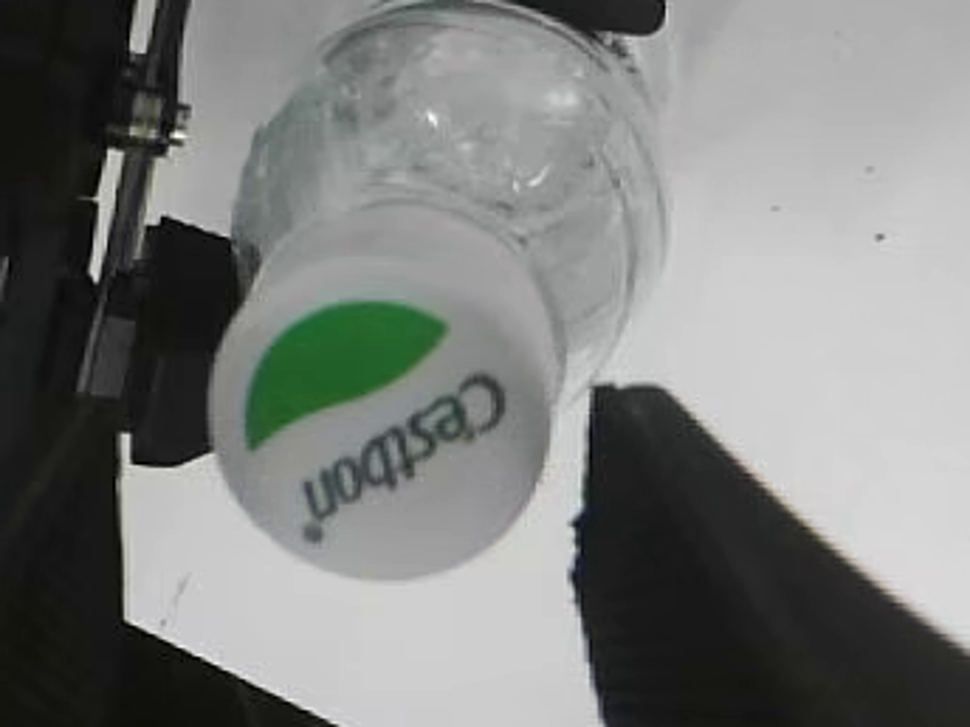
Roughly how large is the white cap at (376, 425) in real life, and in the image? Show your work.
Real span ~ 3.4 cm
Opposite edges: (347, 574), (421, 206)
Apparent span = sqrt((421 - 347)**2 + (574 - 206)**2) = 375 px
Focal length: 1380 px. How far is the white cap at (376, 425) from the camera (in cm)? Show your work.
Distance from the camera = focal length * real span / apparent span = 1380 * 3.4 / 375 = 12.5 cm
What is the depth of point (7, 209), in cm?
18.1
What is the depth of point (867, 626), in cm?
8.2
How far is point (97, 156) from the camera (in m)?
0.19
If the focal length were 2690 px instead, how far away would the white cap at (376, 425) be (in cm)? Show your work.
Distance from the camera = focal length * real span / apparent span = 2690 * 3.4 / 375 = 24.4 cm
